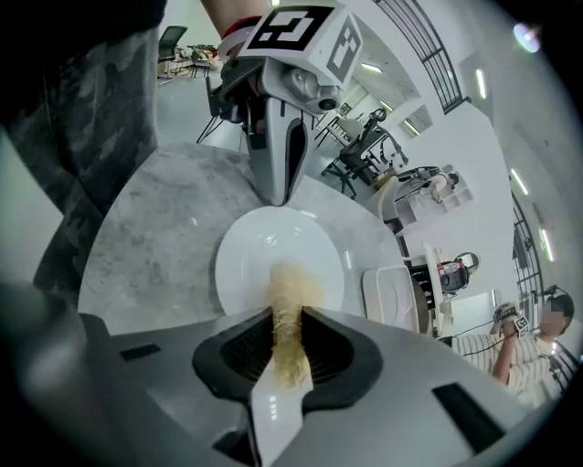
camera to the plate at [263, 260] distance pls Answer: about 0.136 m
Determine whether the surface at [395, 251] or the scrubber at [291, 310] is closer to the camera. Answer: the scrubber at [291, 310]
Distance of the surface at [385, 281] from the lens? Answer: about 0.243 m
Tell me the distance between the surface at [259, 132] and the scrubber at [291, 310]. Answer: about 0.153 m
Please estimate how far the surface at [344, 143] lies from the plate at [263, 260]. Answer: about 2.214 m
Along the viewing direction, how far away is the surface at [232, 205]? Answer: about 0.147 m
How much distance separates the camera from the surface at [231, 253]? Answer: about 0.121 m
